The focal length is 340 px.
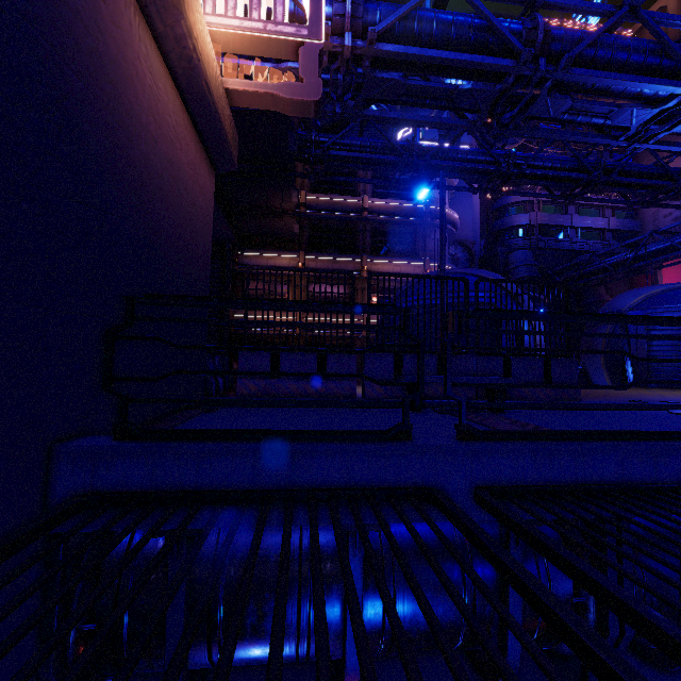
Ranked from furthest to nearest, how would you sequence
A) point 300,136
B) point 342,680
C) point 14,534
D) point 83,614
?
point 300,136
point 342,680
point 14,534
point 83,614

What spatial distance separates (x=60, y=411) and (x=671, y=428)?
7673 millimetres

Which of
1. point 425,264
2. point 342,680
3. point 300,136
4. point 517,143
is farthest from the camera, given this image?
point 517,143

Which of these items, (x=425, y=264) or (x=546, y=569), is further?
(x=425, y=264)

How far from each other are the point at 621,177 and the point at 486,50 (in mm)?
14168

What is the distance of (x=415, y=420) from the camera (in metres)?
5.25

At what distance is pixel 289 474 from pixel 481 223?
4953cm

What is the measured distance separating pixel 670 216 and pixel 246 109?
50079 millimetres

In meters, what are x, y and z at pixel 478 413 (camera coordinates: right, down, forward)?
(2.46, 1.30, 6.08)

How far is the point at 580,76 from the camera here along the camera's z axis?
8898 mm

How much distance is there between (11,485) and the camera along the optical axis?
233 cm

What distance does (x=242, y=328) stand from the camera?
25469 millimetres

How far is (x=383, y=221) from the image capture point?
27562mm

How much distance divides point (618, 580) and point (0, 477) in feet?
17.0

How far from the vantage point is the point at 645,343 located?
52.2ft

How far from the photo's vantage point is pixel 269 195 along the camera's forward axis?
19.1 metres

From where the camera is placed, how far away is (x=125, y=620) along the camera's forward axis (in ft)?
9.67

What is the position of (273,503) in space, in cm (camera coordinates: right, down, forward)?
(-54, 133, 278)

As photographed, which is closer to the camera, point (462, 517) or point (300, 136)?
point (462, 517)

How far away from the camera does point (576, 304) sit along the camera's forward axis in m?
35.2

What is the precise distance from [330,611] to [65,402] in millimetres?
2974

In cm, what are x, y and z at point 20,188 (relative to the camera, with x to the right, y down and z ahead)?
(-219, -104, 233)

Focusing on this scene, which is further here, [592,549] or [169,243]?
[169,243]
